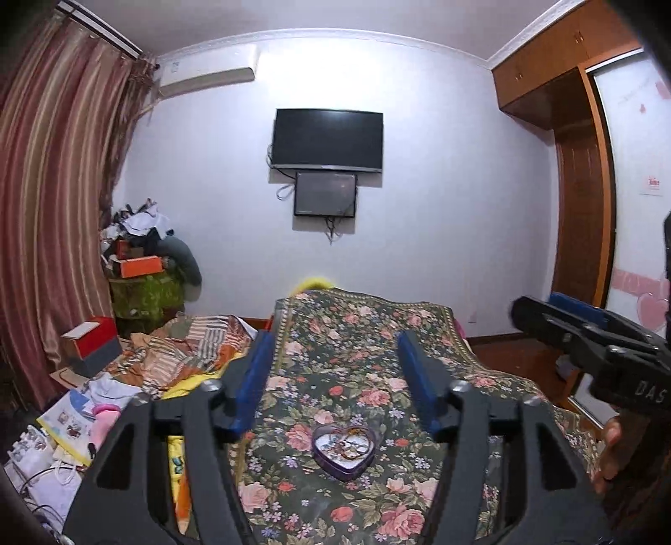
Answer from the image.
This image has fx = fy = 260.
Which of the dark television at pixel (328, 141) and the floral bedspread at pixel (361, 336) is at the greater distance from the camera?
dark television
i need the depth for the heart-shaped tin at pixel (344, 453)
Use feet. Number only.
1.0
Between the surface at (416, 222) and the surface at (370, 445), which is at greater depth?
surface at (416, 222)
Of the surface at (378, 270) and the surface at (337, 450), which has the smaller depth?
surface at (337, 450)
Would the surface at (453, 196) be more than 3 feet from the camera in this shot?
yes
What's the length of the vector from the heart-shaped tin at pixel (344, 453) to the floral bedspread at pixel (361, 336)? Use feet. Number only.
1.8
